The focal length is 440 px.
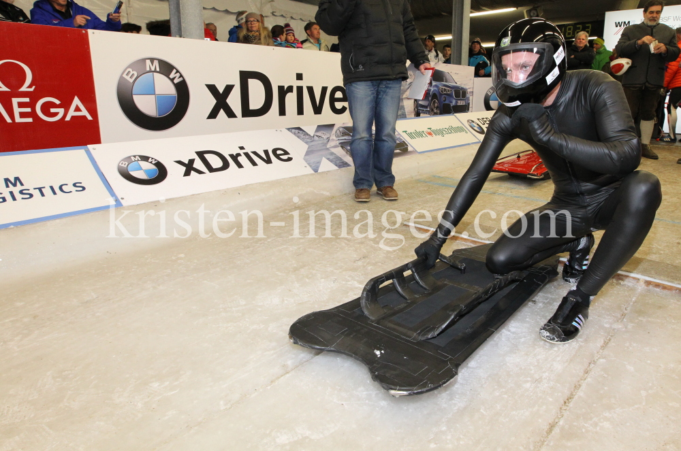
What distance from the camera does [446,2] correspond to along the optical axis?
15641mm

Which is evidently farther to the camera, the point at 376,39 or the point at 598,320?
the point at 376,39

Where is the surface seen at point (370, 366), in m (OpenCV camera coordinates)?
(0.10, 0.50, 1.55)

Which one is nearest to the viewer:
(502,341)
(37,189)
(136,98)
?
(502,341)

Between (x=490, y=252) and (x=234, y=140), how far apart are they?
288 cm

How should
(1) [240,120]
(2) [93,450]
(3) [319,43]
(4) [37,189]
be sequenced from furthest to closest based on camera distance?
(3) [319,43]
(1) [240,120]
(4) [37,189]
(2) [93,450]

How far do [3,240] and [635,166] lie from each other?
3.35 meters

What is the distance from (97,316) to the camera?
210cm

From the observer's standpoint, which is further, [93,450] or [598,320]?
[598,320]

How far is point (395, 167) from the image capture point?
5086mm

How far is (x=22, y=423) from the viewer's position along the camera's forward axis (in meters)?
1.41

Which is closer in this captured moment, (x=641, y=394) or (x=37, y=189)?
(x=641, y=394)

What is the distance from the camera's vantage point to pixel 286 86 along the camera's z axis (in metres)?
4.75

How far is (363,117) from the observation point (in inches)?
160

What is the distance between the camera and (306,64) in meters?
4.91

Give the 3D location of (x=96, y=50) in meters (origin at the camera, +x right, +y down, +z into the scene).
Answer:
(-1.95, -1.40, 3.50)

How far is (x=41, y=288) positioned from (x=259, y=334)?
139 cm

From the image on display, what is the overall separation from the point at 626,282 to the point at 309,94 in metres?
3.71

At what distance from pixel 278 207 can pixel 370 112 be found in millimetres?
1225

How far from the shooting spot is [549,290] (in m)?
2.31

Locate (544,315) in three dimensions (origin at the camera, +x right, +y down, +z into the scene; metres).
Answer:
(0.96, 0.42, 2.06)

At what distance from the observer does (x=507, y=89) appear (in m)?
1.85

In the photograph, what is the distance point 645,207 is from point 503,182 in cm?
326
